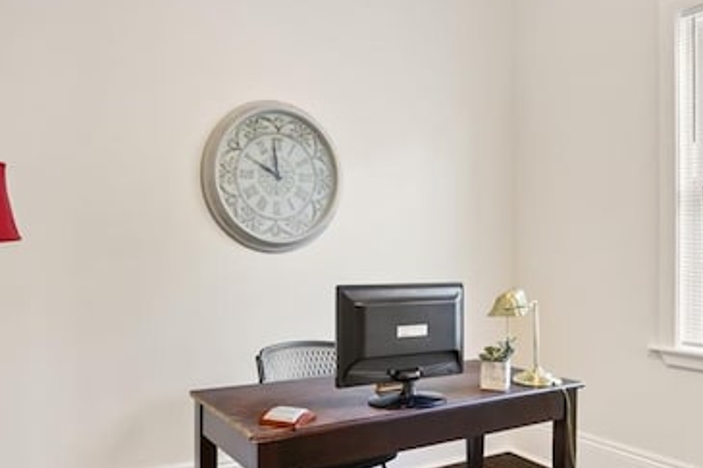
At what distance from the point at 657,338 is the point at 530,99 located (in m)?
1.57

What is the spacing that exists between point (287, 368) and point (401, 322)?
81 cm

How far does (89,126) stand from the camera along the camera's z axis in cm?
271

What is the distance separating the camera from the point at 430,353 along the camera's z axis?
2.21m

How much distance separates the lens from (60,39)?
105 inches

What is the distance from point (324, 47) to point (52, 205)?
1.54 meters

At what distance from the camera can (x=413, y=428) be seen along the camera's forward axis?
2.02 meters

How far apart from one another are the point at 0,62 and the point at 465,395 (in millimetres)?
2197

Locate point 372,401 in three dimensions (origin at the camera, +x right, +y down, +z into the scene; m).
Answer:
(0.07, 0.56, 2.13)

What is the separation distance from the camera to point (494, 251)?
3.90m

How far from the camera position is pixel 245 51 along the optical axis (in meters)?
3.10

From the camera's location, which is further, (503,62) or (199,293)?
(503,62)

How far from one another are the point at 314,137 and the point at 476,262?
128cm

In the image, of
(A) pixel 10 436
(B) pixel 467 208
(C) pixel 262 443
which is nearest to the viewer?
(C) pixel 262 443

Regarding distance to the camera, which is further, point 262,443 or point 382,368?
point 382,368

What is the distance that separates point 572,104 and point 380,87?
1.07 metres

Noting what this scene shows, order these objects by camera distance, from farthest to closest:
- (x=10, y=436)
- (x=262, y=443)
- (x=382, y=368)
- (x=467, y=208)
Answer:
1. (x=467, y=208)
2. (x=10, y=436)
3. (x=382, y=368)
4. (x=262, y=443)

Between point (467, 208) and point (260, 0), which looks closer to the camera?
point (260, 0)

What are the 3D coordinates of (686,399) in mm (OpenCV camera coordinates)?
(1559, 775, 2998)

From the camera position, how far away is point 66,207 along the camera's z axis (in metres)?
2.65

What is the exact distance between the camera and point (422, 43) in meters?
3.67

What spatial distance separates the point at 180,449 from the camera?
9.41 ft

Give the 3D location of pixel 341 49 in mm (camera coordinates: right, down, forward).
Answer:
(-52, -952, 3385)
